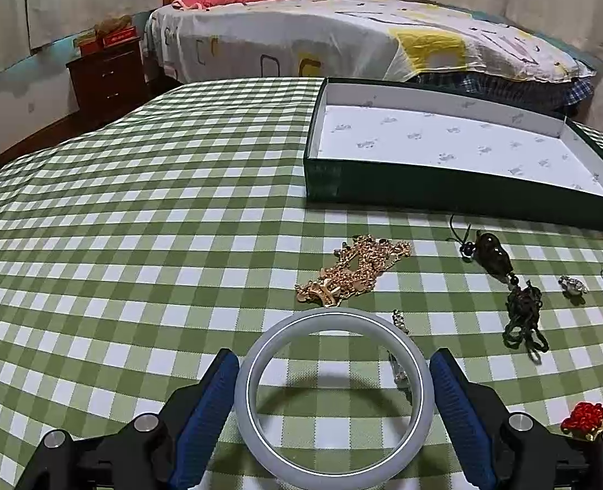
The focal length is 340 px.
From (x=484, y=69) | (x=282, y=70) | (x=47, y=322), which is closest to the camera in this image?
(x=47, y=322)

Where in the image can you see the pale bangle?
(333, 401)

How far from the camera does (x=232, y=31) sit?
923 mm

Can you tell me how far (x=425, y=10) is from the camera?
122.7cm

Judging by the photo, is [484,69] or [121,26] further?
[121,26]

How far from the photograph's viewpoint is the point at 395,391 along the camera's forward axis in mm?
139

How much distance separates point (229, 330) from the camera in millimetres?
167

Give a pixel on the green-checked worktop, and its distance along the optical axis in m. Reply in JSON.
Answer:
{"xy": [114, 255], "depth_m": 0.212}

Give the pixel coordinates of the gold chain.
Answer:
(354, 269)

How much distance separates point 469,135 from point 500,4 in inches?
69.22

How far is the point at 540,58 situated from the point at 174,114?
1258mm

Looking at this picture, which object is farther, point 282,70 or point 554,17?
point 554,17

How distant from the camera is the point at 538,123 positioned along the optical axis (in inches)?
13.74

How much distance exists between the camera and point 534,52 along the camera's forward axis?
3.022 ft

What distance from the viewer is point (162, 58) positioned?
64.95 inches

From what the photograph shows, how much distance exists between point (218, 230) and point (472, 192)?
176 millimetres

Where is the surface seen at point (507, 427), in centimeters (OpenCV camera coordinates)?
(4.7, 4.2, 6.0)

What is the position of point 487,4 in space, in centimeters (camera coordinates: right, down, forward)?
(95.3, -134.6, 130.8)

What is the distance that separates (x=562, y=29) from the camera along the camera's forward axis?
3.389 feet

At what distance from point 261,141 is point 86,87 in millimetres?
1940
